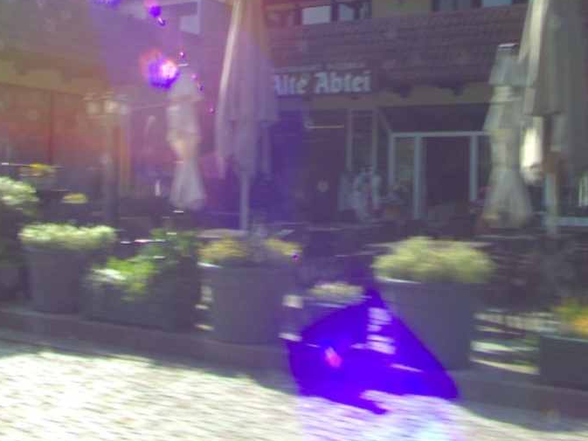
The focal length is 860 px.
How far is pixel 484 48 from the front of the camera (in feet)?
51.1

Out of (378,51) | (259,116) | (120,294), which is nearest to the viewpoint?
(120,294)

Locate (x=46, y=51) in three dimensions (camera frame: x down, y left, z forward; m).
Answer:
(-2.67, 4.06, 13.66)

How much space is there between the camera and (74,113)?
54.9 ft

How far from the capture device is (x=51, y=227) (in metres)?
8.59

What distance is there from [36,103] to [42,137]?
25.0 inches

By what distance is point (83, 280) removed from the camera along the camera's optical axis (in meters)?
8.07

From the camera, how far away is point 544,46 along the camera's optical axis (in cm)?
1004

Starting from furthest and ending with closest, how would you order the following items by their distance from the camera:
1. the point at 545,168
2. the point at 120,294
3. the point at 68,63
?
the point at 68,63 > the point at 545,168 > the point at 120,294

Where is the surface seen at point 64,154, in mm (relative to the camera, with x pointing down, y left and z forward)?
(-1240, 4522, 16531)

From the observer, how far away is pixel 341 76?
15958 mm

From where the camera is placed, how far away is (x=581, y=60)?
1009 centimetres

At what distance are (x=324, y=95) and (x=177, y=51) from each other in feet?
12.6

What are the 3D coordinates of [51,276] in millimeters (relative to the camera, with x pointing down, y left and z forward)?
(503, 2293, 7981)

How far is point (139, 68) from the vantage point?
628 inches

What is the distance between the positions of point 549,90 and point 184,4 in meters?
14.4

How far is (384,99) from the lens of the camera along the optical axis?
17.4 metres

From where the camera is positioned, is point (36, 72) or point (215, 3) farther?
point (215, 3)

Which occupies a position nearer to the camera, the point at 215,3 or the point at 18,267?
the point at 18,267

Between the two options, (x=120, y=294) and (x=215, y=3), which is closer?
(x=120, y=294)

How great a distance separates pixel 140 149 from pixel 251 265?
1179 centimetres

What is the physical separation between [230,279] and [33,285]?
235 cm

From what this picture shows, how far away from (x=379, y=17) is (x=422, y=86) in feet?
16.1
